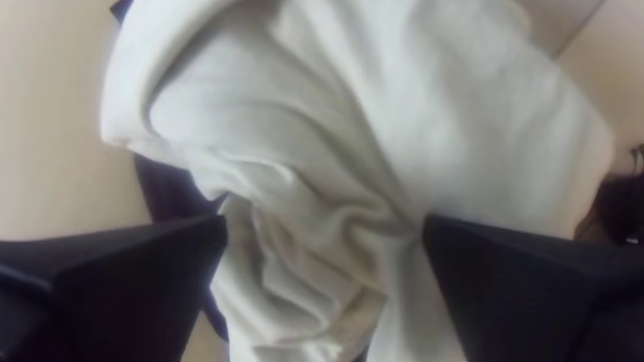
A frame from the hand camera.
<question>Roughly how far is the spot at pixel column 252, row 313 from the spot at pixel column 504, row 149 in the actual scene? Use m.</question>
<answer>0.094 m</answer>
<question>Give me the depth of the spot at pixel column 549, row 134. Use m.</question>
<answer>0.097 m</answer>
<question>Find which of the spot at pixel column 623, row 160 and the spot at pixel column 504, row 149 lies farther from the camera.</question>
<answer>the spot at pixel column 623, row 160</answer>
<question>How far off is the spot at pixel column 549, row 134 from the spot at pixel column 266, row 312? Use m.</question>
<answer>0.107 m</answer>
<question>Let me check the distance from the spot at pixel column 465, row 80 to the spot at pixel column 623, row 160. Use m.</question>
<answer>1.203 m</answer>
